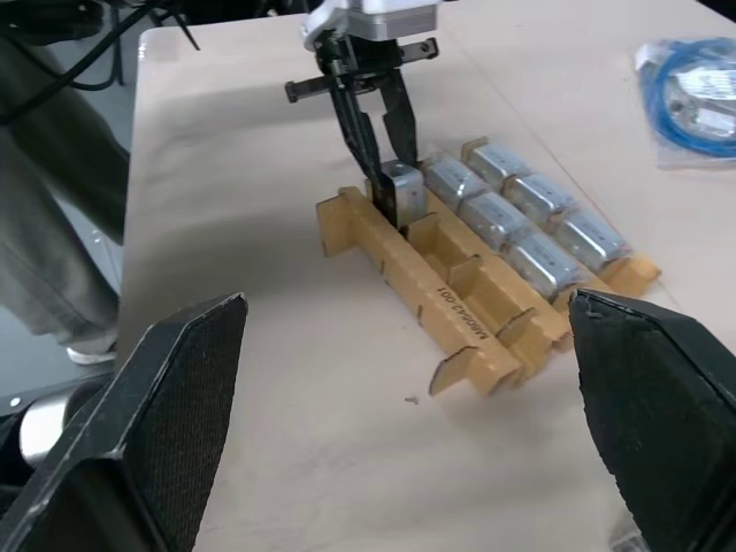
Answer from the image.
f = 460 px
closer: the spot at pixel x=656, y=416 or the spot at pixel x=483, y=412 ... The spot at pixel x=656, y=416.
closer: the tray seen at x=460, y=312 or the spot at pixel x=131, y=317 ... The tray seen at x=460, y=312.
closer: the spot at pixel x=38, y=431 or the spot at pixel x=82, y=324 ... The spot at pixel x=38, y=431.
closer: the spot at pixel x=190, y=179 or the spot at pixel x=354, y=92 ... The spot at pixel x=354, y=92.
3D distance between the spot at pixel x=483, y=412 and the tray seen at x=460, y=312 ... 6 centimetres.
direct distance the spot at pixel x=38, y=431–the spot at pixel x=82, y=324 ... 62 centimetres.
